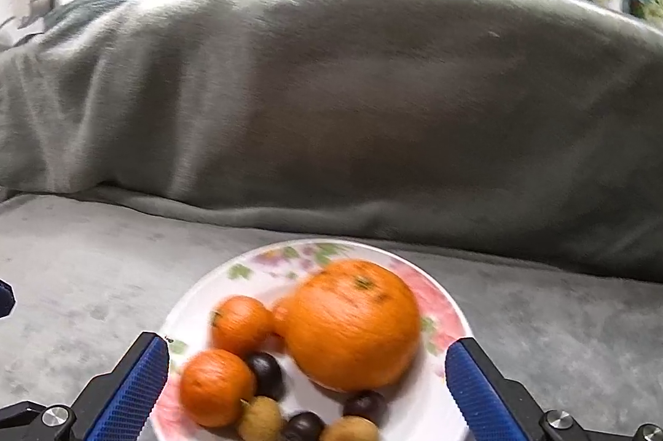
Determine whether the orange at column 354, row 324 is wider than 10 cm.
No

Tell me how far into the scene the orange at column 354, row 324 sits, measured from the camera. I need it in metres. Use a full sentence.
The distance from the camera to the orange at column 354, row 324 is 0.17 m.

